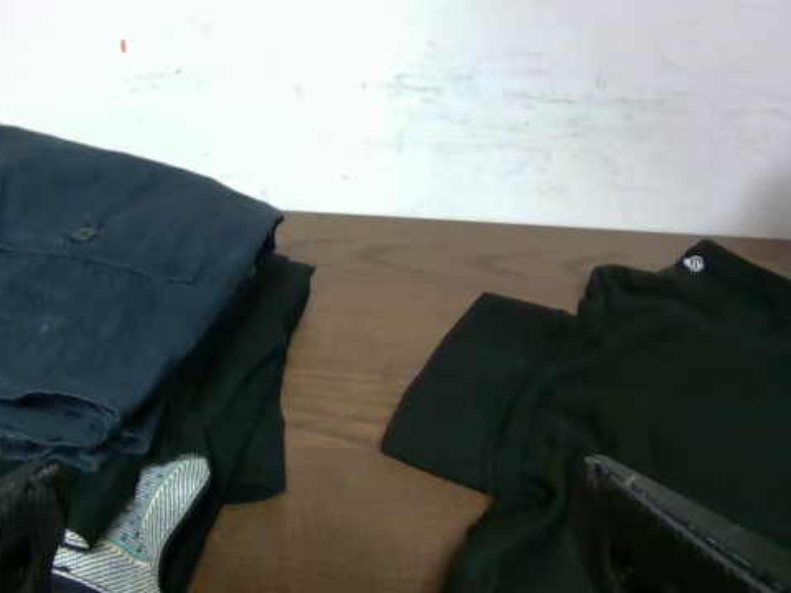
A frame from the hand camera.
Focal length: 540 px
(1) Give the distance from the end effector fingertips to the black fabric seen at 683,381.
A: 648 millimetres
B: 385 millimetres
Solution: B: 385 millimetres
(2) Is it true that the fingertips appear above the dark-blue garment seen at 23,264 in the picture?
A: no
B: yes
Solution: A: no
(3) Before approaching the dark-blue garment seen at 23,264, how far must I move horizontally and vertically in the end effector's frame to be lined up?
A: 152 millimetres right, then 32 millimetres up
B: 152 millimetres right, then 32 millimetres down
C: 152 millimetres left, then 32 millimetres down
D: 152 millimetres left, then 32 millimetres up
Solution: C: 152 millimetres left, then 32 millimetres down
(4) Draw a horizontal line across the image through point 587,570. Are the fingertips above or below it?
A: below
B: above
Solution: B: above
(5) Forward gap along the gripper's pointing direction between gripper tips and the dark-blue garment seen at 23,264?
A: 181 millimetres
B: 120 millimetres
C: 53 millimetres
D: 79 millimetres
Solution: A: 181 millimetres
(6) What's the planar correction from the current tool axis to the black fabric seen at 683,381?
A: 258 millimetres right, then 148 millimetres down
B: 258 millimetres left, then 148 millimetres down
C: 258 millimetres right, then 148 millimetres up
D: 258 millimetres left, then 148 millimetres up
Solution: A: 258 millimetres right, then 148 millimetres down
